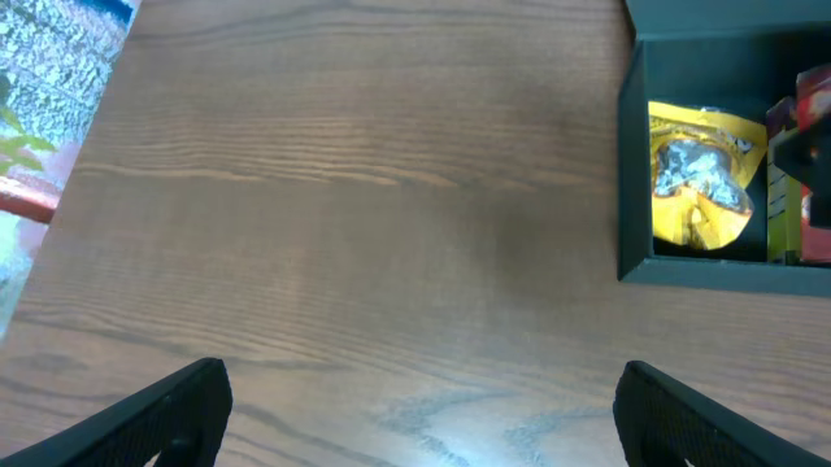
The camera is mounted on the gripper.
If x were measured leftward from the right edge, which of the yellow candy bag near (708, 148) and the image centre would have the higher x, the object or the centre? Answer: The centre.
Suppose the image is cut down the middle and the two halves trade places. Would the yellow candy bag near (708, 148) then sit in the right-hand half? Answer: No.
